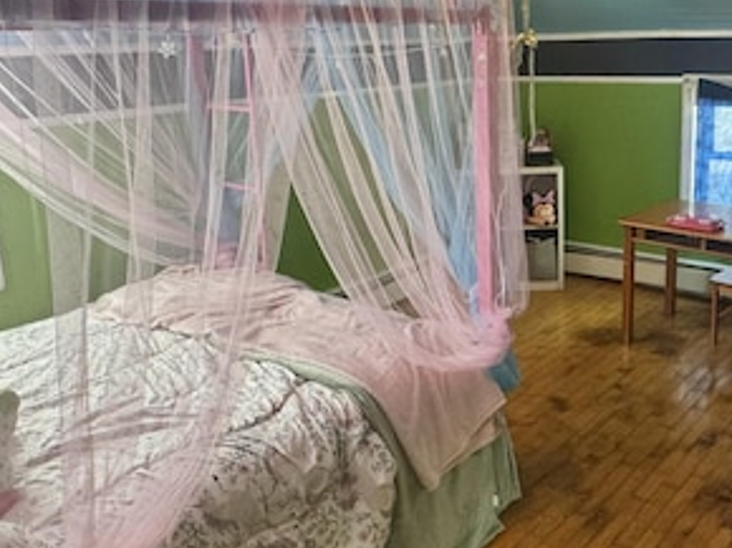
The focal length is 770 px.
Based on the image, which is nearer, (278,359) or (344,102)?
(344,102)

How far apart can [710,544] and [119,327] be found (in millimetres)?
2033

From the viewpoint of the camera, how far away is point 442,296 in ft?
8.28

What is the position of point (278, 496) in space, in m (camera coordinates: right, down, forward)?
(-0.21, 0.58, 2.19)

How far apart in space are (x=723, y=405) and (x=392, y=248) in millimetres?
1979

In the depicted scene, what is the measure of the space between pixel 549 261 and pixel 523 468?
232 cm

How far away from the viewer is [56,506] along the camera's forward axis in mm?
1983

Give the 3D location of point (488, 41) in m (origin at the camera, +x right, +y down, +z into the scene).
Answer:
(0.41, -0.76, 2.45)

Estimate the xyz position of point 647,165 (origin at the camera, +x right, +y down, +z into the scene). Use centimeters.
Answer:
(187, -72, 483)

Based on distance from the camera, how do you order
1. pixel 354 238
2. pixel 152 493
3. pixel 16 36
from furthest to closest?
pixel 354 238, pixel 152 493, pixel 16 36

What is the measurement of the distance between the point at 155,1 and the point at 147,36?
0.27 ft

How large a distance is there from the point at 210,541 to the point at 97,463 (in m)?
0.40

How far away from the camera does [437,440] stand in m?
2.51

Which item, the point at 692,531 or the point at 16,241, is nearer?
the point at 16,241

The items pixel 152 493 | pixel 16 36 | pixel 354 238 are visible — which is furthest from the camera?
pixel 354 238

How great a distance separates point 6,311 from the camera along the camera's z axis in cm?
195

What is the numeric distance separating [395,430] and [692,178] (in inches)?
123

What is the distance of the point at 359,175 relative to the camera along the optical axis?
231cm

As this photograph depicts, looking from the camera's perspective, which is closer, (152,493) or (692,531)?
(152,493)

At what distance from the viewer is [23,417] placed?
7.83 ft

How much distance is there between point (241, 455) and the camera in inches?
84.9

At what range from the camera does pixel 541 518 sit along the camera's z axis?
9.21 feet

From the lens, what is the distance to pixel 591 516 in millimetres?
2776
